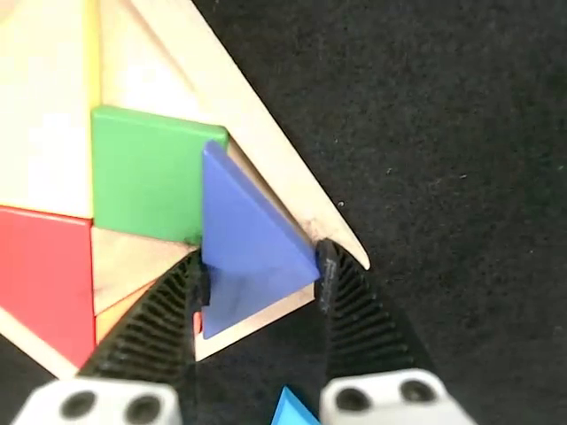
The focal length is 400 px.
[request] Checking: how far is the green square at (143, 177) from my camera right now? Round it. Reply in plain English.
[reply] It's 12 centimeters away.
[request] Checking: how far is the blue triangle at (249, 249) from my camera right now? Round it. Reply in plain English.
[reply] It's 12 centimeters away.
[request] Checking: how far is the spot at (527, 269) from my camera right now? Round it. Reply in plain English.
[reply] It's 14 centimeters away.
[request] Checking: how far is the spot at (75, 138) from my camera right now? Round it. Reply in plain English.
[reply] It's 12 centimeters away.
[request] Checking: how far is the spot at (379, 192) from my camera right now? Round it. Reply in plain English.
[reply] It's 13 centimeters away.
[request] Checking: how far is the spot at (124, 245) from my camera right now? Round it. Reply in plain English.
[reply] It's 13 centimeters away.
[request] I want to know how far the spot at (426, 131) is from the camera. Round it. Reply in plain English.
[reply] It's about 12 centimeters away.
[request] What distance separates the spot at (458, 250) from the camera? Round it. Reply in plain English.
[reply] Looks like 14 centimeters.
